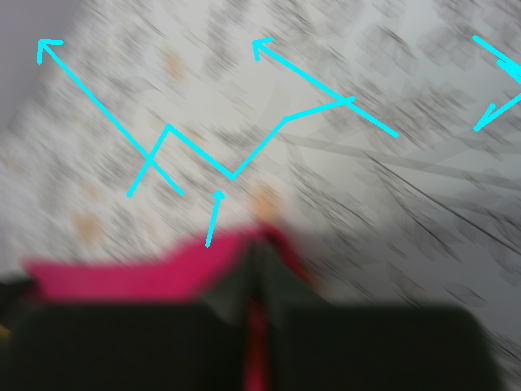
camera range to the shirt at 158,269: 0.237 m
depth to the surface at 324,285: 0.142 m
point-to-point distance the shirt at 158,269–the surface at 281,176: 0.132 m
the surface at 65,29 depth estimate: 0.328 m
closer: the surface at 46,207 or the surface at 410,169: the surface at 410,169
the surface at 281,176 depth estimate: 0.152 m
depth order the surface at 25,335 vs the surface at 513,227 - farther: the surface at 513,227
